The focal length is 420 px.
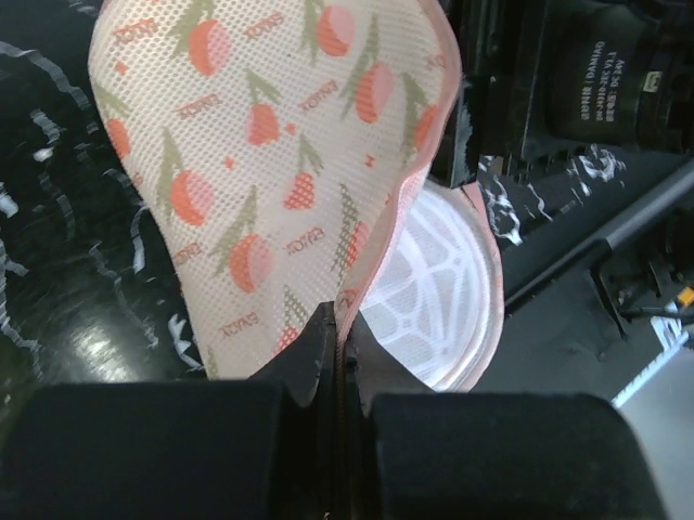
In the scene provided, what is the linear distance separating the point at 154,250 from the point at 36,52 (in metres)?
0.122

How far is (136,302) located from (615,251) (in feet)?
1.204

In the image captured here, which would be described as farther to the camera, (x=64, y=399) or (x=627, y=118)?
(x=627, y=118)

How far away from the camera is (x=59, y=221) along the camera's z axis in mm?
228

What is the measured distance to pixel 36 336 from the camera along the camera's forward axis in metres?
0.223

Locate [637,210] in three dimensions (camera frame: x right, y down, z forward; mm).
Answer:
(257, -48, 373)

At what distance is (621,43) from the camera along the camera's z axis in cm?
15.7

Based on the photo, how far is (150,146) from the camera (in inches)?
8.62

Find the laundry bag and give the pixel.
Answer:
(261,163)

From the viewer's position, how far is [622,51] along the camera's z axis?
6.16 inches

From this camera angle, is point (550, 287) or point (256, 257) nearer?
point (256, 257)

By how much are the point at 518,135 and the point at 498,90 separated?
0.074 ft

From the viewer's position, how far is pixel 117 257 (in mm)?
237

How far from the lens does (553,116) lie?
185 mm

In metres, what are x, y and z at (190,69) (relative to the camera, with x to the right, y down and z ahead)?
(-0.078, -0.095, 0.205)

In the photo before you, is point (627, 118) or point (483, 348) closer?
point (627, 118)

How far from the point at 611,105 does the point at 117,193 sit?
0.806ft

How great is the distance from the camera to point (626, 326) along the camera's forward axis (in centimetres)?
35.7
